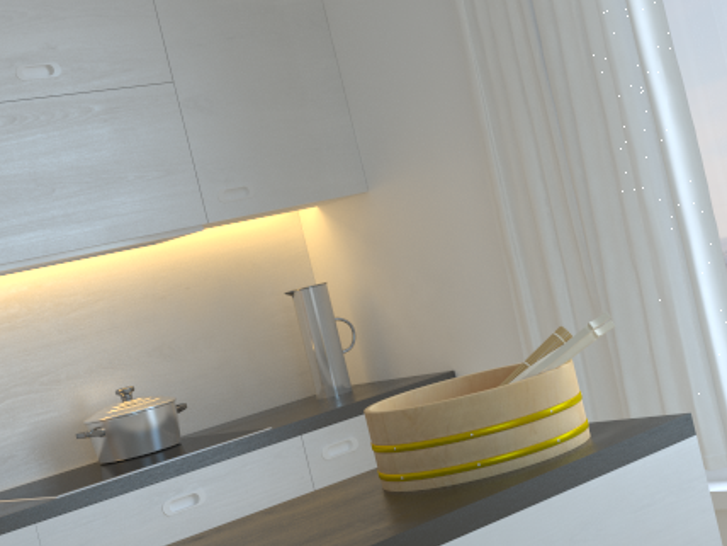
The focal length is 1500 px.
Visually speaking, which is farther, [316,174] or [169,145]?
[316,174]

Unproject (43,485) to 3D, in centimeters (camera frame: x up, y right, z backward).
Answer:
(-57, -85, -420)

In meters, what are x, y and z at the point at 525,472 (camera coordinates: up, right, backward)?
(-0.32, 0.26, -2.40)

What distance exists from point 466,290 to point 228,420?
35.0 inches

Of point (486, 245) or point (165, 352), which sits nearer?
point (486, 245)

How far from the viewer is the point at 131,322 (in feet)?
15.3

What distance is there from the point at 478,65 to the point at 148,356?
4.46 ft

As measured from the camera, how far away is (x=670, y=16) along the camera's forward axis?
12.6 feet

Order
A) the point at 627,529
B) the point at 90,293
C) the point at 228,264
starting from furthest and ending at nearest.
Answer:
the point at 228,264, the point at 90,293, the point at 627,529

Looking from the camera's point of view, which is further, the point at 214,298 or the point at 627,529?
the point at 214,298

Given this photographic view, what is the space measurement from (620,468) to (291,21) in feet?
8.46

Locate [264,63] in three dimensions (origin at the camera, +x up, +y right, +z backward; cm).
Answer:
(63, -30, -460)

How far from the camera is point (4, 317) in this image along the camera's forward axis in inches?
174

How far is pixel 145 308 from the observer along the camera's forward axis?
15.4 feet

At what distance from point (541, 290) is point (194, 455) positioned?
1033mm

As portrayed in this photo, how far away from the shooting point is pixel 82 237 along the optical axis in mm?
4166

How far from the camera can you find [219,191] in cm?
445

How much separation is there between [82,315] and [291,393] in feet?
2.50

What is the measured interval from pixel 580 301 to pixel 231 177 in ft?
3.67

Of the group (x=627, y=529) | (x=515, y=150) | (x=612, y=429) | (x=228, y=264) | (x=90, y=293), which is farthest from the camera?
(x=228, y=264)

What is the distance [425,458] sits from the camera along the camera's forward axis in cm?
248

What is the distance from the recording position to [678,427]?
2547mm

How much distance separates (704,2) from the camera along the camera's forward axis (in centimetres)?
374
